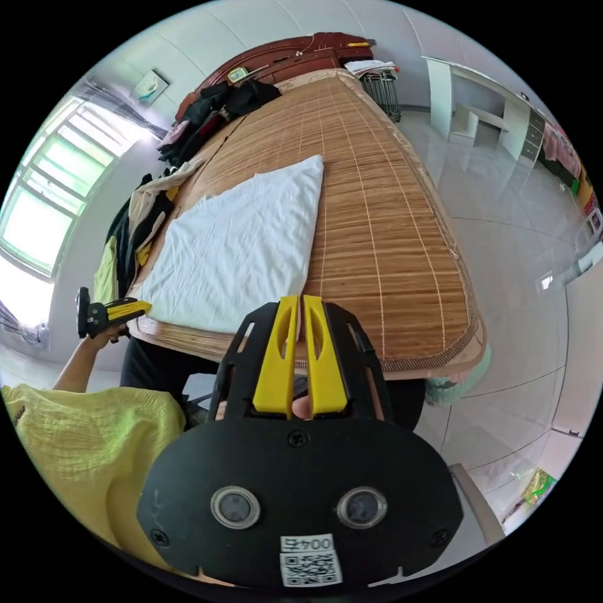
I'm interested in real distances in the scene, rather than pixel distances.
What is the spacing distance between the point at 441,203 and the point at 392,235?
12.7cm

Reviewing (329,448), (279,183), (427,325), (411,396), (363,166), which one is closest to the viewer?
(329,448)

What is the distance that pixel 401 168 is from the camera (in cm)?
25.1

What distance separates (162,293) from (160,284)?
0.055 m

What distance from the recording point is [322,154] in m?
0.344

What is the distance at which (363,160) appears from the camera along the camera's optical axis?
0.290 metres

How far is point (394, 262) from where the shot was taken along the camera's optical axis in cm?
20.5

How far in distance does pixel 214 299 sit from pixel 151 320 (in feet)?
0.993

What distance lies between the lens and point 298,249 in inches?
9.62

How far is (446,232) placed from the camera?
0.630ft

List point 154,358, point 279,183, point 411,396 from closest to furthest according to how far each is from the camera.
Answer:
point 411,396, point 279,183, point 154,358

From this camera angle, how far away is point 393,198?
0.242 meters

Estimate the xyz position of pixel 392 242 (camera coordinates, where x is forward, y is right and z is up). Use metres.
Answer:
(0.219, 0.125, 0.089)

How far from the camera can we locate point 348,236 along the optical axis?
251 millimetres

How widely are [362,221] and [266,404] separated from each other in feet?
0.915

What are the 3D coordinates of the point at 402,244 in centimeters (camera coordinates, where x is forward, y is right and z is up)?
(21.2, 13.8, 8.6)

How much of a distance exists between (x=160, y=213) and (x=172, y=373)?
0.702 meters

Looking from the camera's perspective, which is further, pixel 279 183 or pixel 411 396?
pixel 279 183

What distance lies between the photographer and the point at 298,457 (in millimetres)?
40

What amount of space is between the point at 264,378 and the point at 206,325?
9.46 inches

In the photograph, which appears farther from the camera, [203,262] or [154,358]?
[154,358]

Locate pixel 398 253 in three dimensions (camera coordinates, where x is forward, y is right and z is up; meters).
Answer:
(0.209, 0.128, 0.070)

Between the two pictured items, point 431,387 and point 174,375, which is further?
point 174,375
